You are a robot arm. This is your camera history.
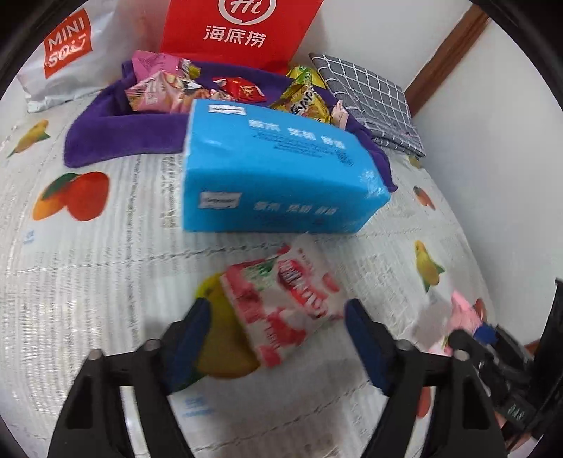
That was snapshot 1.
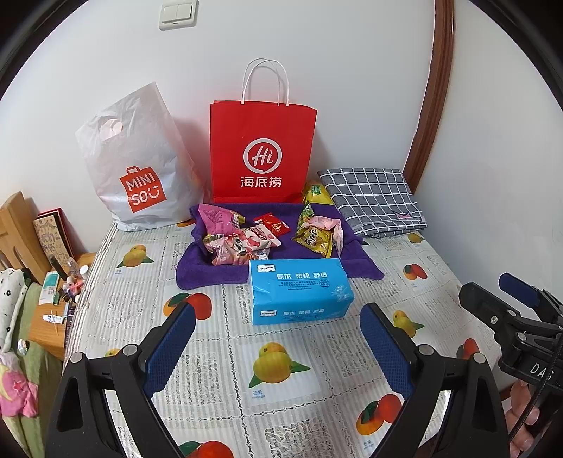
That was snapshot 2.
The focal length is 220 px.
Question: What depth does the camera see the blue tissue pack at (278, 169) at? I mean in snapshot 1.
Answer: About 116 mm from the camera.

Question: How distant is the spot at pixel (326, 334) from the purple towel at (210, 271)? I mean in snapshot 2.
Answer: roughly 213 mm

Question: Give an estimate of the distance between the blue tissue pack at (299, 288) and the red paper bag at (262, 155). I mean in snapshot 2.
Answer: About 298 mm.

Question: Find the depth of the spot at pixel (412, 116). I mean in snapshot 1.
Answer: I'd estimate 522 mm.

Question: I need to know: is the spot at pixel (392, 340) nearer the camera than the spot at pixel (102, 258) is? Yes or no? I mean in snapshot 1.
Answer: yes

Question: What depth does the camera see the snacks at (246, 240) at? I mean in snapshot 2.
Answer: Roughly 386 mm.

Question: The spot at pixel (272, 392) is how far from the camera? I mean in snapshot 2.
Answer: 235 mm or so.

